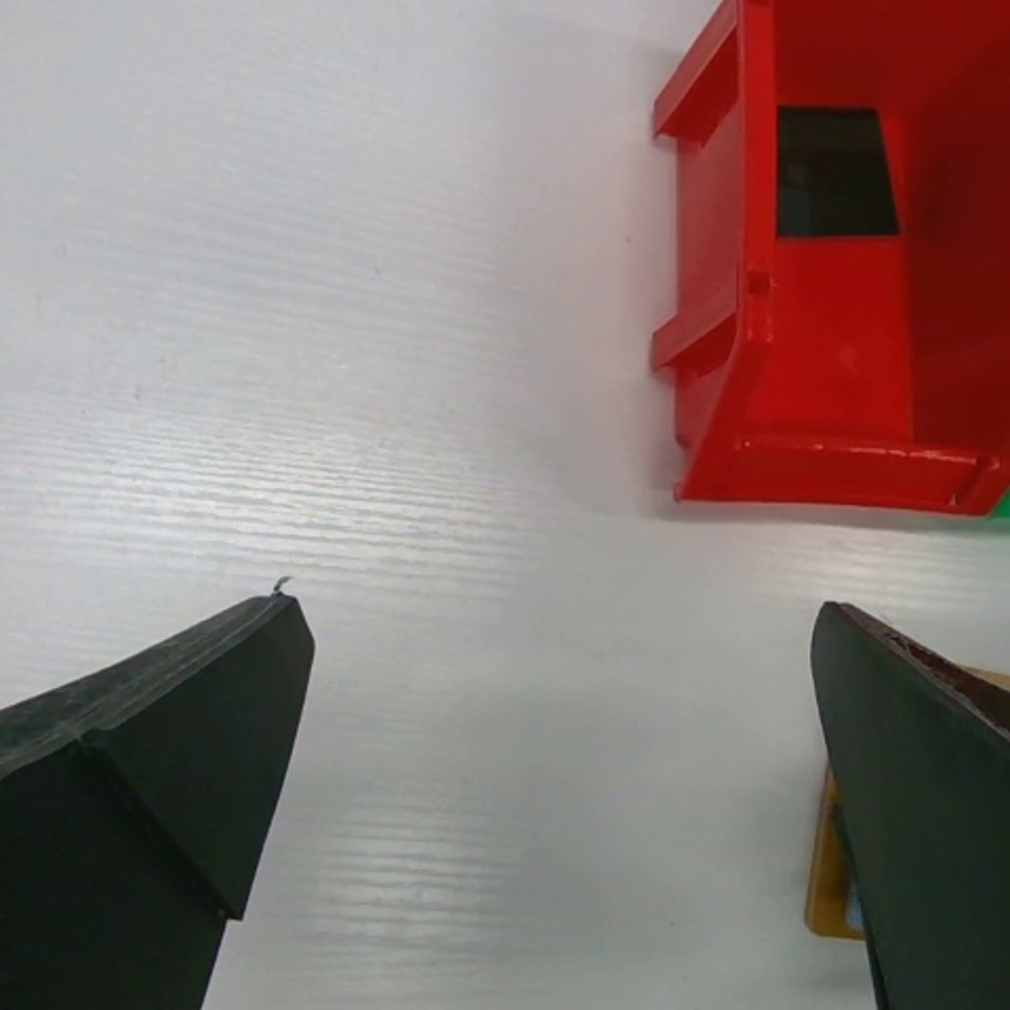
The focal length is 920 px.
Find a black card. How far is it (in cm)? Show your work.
Location: (836, 173)
Edge pixels: (837, 110), (837, 236)
Span in pixels = 236 - 110 = 126 px
Physical span ≈ 5.1 cm
Depth = focal length * physical span / span in pixels = 920 * 5.1 / 126 = 37.2 cm
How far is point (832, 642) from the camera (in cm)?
13.5
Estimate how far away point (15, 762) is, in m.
0.079
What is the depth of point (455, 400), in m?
0.305
